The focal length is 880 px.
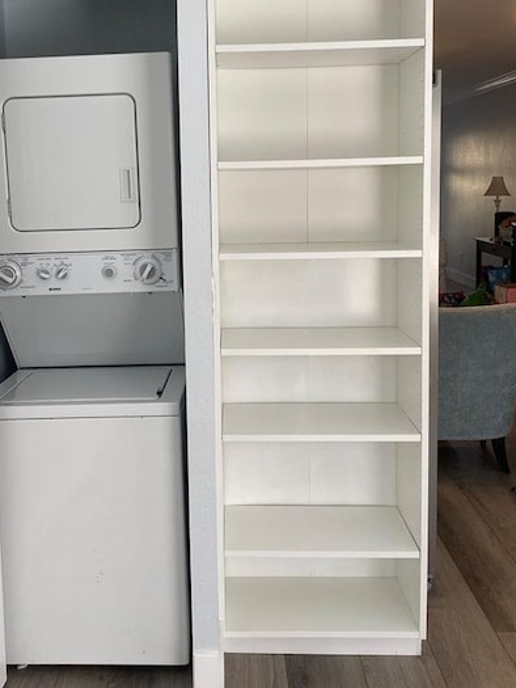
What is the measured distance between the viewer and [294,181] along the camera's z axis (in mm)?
2750

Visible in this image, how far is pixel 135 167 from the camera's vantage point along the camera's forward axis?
2.46 m

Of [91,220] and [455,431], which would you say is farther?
[455,431]

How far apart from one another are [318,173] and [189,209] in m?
0.66

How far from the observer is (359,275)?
2.81 m

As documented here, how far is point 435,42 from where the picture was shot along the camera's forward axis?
6.45 metres

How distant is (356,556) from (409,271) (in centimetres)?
83

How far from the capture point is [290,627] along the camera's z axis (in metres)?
2.65

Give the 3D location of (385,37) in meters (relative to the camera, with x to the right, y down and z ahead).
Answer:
(0.39, -0.94, 2.66)

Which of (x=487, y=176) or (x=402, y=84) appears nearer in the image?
(x=402, y=84)

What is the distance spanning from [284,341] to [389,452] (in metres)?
0.59

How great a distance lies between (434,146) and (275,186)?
0.52 m

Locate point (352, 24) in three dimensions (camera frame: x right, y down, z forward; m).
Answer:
(0.29, -0.98, 2.66)

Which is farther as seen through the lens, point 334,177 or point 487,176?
point 487,176

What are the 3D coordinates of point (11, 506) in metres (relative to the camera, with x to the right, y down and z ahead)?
(-0.70, 0.46, 2.48)

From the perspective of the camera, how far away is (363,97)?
2701 millimetres

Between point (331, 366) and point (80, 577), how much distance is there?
1.01m

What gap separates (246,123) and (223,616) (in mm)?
1464

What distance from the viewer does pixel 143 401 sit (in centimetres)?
244

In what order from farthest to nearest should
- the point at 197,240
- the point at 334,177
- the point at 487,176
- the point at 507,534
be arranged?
1. the point at 487,176
2. the point at 507,534
3. the point at 334,177
4. the point at 197,240

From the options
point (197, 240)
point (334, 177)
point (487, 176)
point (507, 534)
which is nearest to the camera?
point (197, 240)

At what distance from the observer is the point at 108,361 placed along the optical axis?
2858 millimetres

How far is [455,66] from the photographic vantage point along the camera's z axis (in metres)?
7.90
